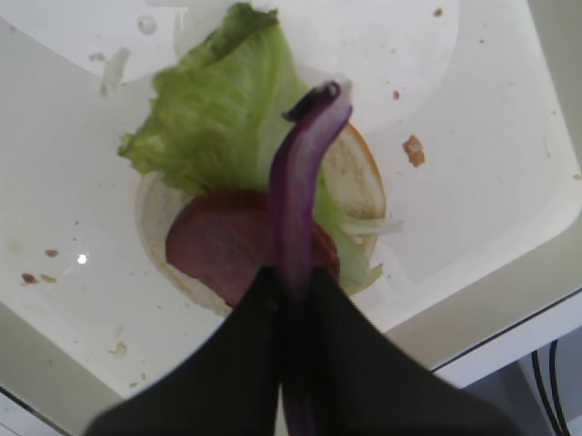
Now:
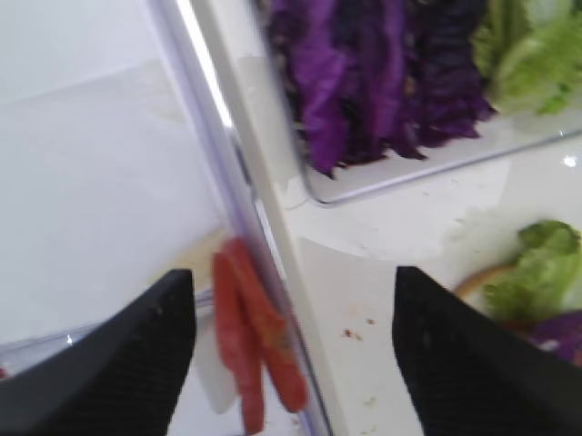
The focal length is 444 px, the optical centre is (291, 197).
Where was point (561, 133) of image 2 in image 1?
out of view
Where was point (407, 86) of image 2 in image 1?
out of view
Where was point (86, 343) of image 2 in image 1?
on the gripper
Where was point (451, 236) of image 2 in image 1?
[97, 89]
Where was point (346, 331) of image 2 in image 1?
[28, 276]
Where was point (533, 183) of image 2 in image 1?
out of view
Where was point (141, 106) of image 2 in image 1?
out of view
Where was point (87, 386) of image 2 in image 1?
on the gripper
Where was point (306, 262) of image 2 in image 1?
out of view
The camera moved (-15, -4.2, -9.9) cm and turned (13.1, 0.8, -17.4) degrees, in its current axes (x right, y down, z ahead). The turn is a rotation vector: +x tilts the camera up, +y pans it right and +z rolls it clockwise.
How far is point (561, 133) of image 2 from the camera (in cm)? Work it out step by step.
Same point in image 1: out of view, so can't triangulate
Depth by eye ≈ 24.3 cm
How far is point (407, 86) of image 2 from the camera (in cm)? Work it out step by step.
Same point in image 1: out of view, so can't triangulate
Depth by eye ≈ 20.6 cm
